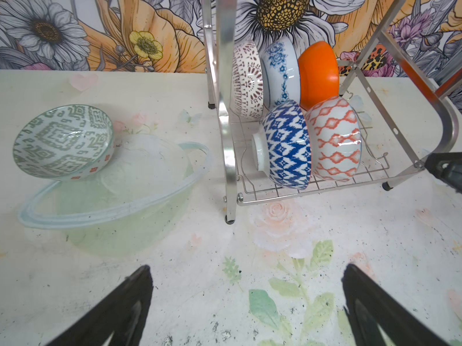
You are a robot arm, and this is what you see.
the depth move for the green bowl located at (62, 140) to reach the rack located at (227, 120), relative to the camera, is closer
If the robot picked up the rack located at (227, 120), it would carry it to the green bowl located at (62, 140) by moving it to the left in the frame.
